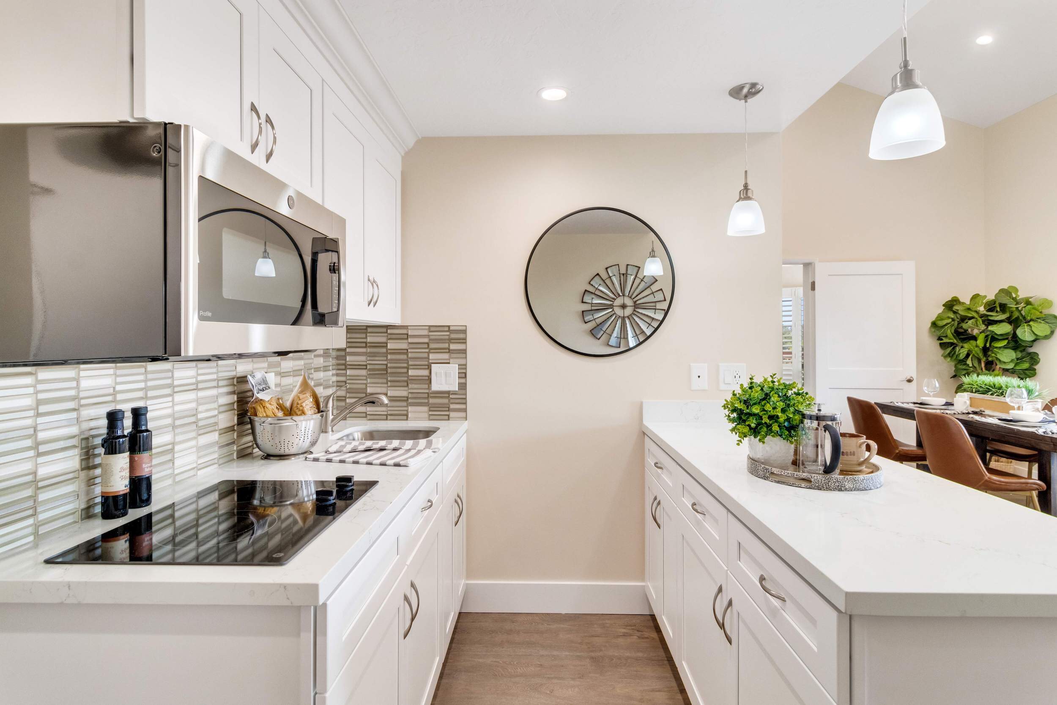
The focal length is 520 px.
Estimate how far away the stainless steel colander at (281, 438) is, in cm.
168.7
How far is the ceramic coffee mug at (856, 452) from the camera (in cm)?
148.4
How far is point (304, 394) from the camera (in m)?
1.744
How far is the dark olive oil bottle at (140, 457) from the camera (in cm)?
120.4
